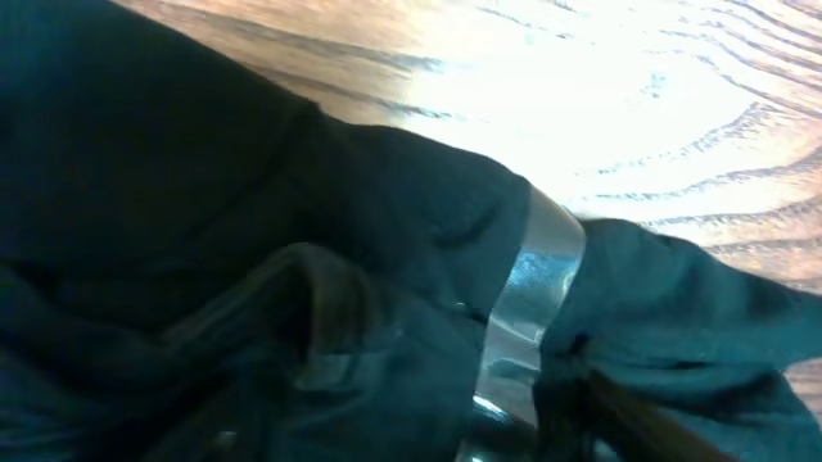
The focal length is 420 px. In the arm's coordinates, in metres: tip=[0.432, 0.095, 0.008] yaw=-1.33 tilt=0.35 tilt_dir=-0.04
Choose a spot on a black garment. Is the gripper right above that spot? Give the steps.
Black garment: pixel (177, 171)
Going straight down, the gripper lands at: (407, 367)
Offset right in the picture ≈ -0.052 m
Offset up in the picture ≈ 0.048 m
Picture right, in the arm's axes = (cos(yaw), sin(yaw)) = (cos(-1.33), sin(-1.33)) = (0.238, -0.971)
Picture up, in the arm's axes = (-sin(yaw), cos(yaw)) = (0.971, 0.238)
Move = offset right × picture right + offset up × picture up = -0.052 × (0.238, -0.971) + 0.048 × (0.971, 0.238) = (0.034, 0.062) m
New position = tip + move = (0.432, 0.095) + (0.034, 0.062) = (0.466, 0.157) m
Length of the move = √(0.034² + 0.062²) = 0.071 m
Lined up (within 0.02 m)? 0.071 ≥ 0.02, so no
